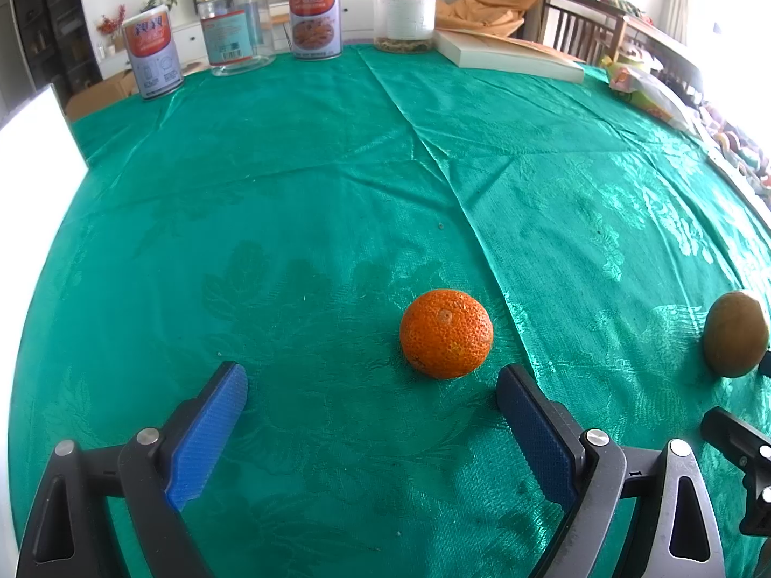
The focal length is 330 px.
What distance is the orange located at (446, 332) from the camera at?
Looks like 10.1 centimeters.
Let me know whether the orange located at (446, 332) exceeds 1.4 centimeters in width. Answer yes or no.
Yes.
